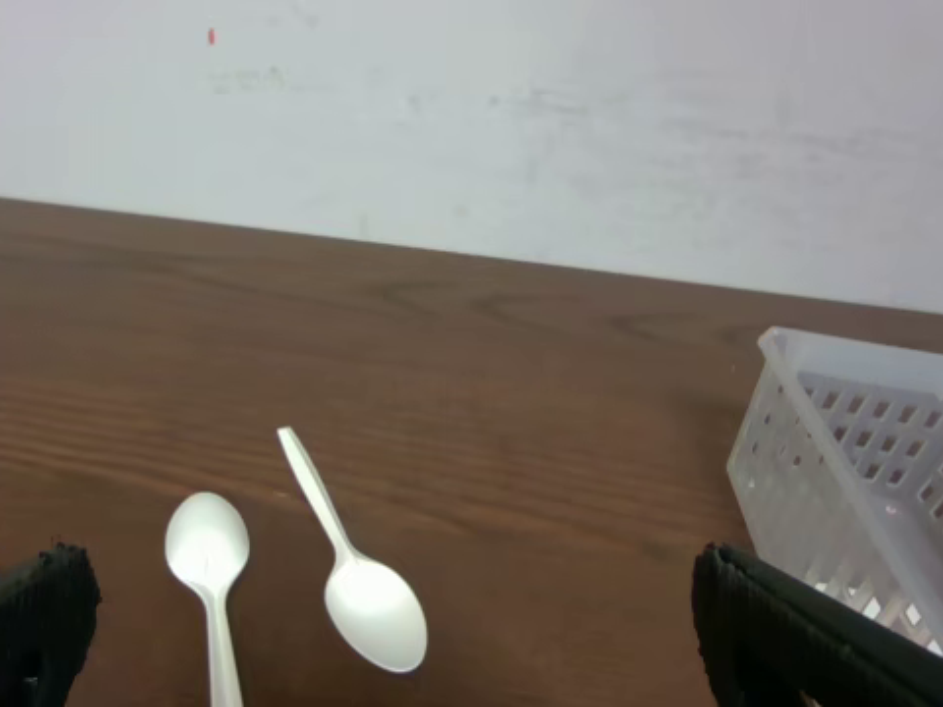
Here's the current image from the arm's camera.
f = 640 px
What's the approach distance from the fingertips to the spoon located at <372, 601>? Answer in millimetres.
125 mm.
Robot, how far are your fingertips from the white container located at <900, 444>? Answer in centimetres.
39 cm.
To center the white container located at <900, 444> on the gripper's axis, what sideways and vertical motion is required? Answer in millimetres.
287 mm to the right, 129 mm down.
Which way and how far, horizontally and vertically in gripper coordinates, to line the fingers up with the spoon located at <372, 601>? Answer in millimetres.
6 mm to the left, 140 mm down.
